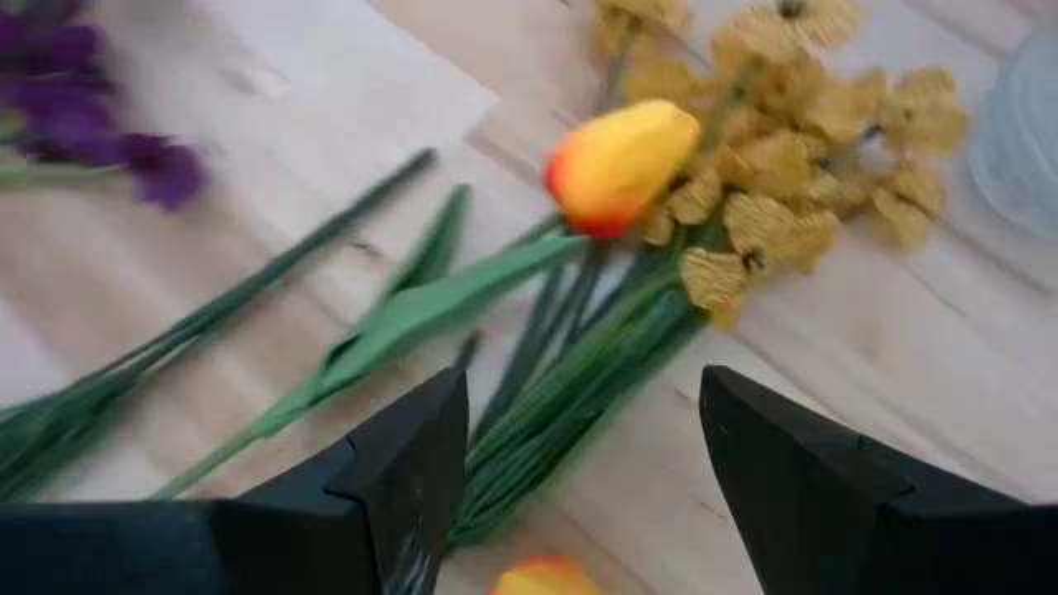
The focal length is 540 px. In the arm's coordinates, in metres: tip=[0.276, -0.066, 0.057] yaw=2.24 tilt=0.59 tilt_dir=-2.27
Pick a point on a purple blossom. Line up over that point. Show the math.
Purple blossom: at (162, 164)
Going straight down, the gripper lands at: (594, 399)
Offset right in the image: about -0.151 m
Offset up in the image: about 0.081 m
Image right, in the arm's axes = (cos(yaw), sin(yaw)) = (cos(2.24), sin(2.24)) = (-0.620, 0.784)
Image up, in the arm's axes = (-sin(yaw), cos(yaw)) = (-0.784, -0.620)
Move = offset right * image right + offset up * image up = -0.151 * (-0.620, 0.784) + 0.081 * (-0.784, -0.620) = (0.030, -0.169) m
New position = tip + move = (0.276, -0.066) + (0.030, -0.169) = (0.306, -0.235) m
Distance to move = sqrt(0.030^2 + (-0.169)^2) = 0.172 m
Lined up before moving (within 0.02 m)? 0.172 >= 0.02, so no
